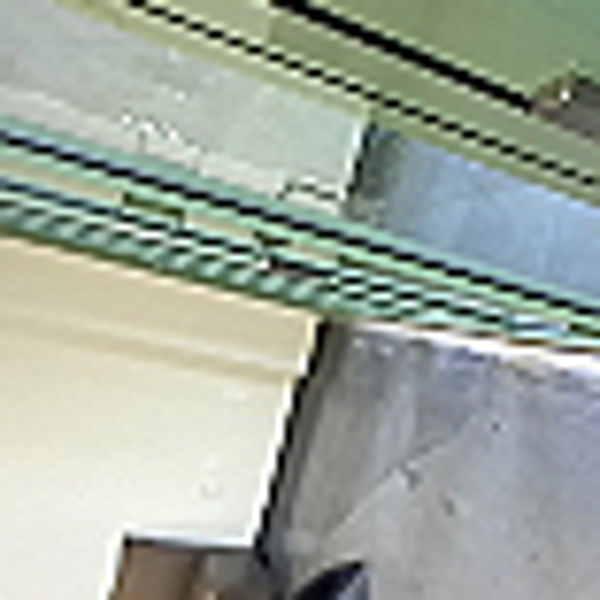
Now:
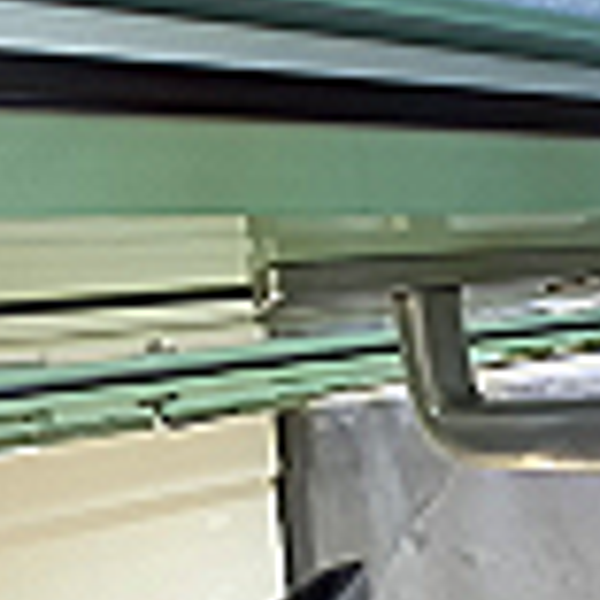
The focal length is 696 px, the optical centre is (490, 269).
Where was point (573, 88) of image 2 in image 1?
out of view
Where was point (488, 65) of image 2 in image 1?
out of view
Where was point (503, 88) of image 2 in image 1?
out of view
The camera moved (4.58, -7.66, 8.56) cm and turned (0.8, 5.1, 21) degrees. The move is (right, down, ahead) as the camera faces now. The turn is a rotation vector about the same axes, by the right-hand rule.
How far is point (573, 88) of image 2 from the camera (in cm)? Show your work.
In image 1: out of view, so can't triangulate
Depth by eye ≈ 19.0 cm
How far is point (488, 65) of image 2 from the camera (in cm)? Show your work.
In image 1: out of view, so can't triangulate
Depth by eye ≈ 18.0 cm
